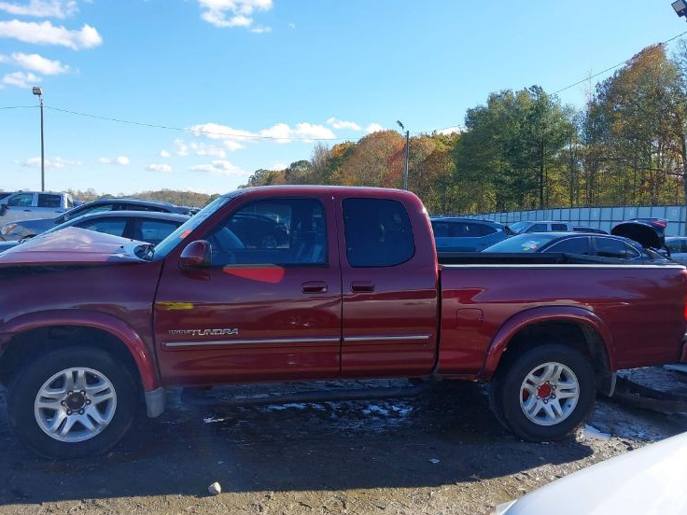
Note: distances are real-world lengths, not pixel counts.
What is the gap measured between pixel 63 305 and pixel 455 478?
2920 mm

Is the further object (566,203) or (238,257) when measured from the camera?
(566,203)

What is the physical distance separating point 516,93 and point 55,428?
2325 inches

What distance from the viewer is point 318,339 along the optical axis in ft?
13.5

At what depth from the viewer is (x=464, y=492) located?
3724mm

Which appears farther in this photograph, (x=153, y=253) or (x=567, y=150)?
(x=567, y=150)

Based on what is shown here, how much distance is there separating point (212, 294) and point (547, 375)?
106 inches

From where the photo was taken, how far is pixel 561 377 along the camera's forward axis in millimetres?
4562

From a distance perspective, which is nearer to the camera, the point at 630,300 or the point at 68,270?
the point at 68,270

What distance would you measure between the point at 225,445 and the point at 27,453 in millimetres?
1407

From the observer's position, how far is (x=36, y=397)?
380cm

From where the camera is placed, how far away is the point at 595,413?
5.31 m

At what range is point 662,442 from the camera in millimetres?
2161

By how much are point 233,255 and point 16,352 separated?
1.66 meters

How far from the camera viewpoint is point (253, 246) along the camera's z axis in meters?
4.36

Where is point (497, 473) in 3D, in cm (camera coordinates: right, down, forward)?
(108, 153, 399)

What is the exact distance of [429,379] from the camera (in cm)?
454

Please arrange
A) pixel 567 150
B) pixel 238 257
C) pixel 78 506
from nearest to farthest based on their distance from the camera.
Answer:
pixel 78 506
pixel 238 257
pixel 567 150

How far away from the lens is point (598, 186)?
52991mm

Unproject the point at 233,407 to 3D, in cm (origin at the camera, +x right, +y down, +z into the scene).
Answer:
(-88, 120, 450)

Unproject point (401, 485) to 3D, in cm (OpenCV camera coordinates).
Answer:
(39, 152, 375)

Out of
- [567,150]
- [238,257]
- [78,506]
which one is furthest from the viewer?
[567,150]

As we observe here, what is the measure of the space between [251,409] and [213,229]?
71.4 inches
